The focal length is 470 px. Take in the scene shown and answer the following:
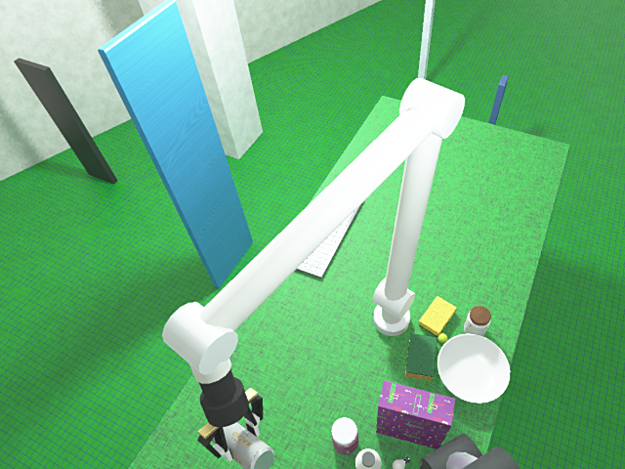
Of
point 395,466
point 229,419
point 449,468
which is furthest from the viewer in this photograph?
point 395,466

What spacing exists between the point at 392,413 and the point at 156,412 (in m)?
1.471

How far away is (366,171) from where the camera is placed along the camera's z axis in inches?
30.84

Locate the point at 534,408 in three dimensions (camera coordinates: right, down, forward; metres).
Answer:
(0.975, 0.766, 1.977)

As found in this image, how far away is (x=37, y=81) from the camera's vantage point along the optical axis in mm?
2525

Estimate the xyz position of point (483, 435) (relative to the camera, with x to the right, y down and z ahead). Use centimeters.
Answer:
(43.5, 50.9, 115.2)

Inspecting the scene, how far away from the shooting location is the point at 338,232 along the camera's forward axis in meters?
1.566

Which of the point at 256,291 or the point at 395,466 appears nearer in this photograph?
the point at 256,291

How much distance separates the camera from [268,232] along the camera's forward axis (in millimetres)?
2714

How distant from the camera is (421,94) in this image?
0.802 meters

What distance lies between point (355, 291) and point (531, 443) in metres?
1.149

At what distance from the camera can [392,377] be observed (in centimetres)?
126.6

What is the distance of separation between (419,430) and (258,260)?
1.986 feet

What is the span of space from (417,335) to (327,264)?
1.214 feet

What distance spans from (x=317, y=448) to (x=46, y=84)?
7.588ft

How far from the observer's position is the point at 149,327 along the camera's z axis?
7.903 feet

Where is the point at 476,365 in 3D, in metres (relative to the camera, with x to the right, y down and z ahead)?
(0.452, 0.363, 1.257)

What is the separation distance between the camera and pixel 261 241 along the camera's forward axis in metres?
2.676

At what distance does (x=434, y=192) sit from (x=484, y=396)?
739 millimetres

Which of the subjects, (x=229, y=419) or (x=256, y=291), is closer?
(x=256, y=291)

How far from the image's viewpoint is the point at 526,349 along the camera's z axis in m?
2.141

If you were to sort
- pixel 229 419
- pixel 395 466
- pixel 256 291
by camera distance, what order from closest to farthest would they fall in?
pixel 256 291, pixel 229 419, pixel 395 466
